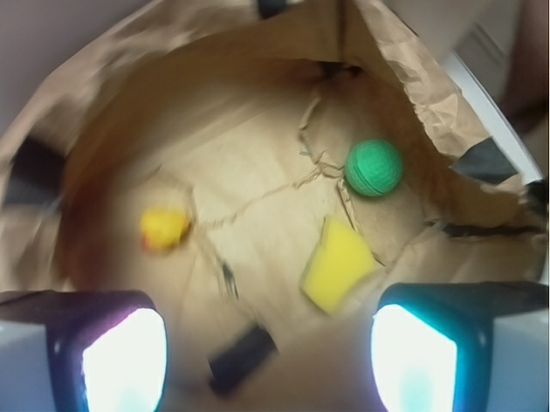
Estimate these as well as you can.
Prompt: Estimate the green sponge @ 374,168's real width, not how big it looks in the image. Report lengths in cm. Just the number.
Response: 4.0

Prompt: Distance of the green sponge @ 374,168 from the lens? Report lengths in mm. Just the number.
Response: 195

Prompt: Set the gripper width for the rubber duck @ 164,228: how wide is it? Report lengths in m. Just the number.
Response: 0.037

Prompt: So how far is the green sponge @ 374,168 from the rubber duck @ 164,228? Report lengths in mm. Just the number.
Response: 154

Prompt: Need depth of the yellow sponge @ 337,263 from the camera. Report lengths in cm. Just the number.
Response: 19.5

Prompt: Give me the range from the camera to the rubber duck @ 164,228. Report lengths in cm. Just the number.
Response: 20.5

